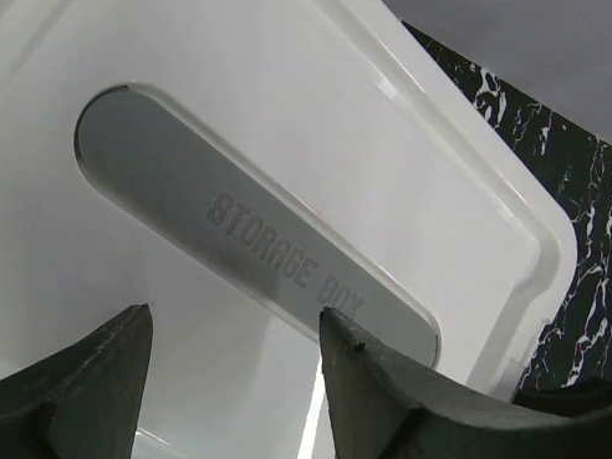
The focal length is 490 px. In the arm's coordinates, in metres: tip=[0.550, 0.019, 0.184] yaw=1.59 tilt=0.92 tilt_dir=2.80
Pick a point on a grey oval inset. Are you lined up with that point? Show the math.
Grey oval inset: at (249, 231)
Where the gripper would land, going straight down: (214, 311)
Error right in the image ≈ 0.012 m
Error up in the image ≈ 0.027 m
Image right, in the arm's axes = (cos(yaw), sin(yaw)) = (cos(1.59), sin(1.59)) = (-0.019, 1.000)
Image up, in the arm's axes = (-sin(yaw), cos(yaw)) = (-1.000, -0.019)
Move = error right × image right + error up × image up = 0.012 × (-0.019, 1.000) + 0.027 × (-1.000, -0.019) = (-0.027, 0.011) m
Goal = tip + move = (0.550, 0.019) + (-0.027, 0.011) = (0.523, 0.030) m
Distance to move = √((-0.027)² + 0.011²) = 0.029 m
Lined up (within 0.02 m)? 0.029 ≥ 0.02, so no
